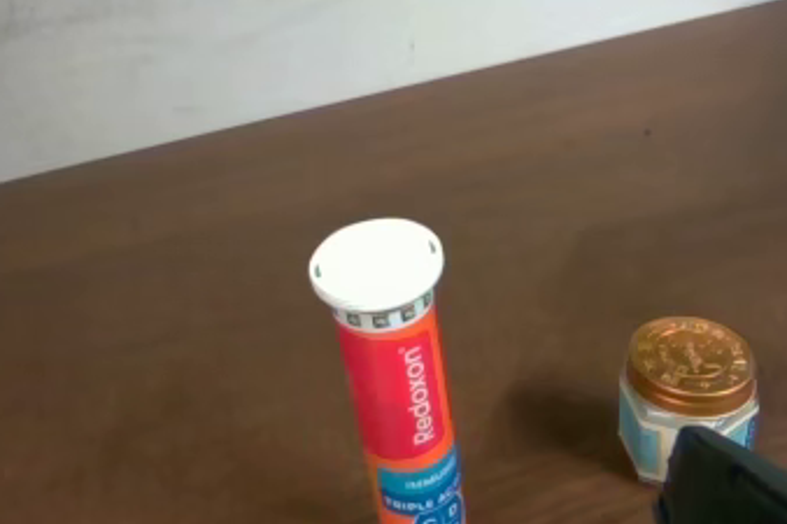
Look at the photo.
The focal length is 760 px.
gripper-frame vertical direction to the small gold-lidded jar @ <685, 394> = down
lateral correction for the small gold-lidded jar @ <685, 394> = right
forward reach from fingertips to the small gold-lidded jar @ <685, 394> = 12cm
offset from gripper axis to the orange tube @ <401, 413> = 3cm right / 6cm down
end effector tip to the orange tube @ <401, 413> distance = 10cm
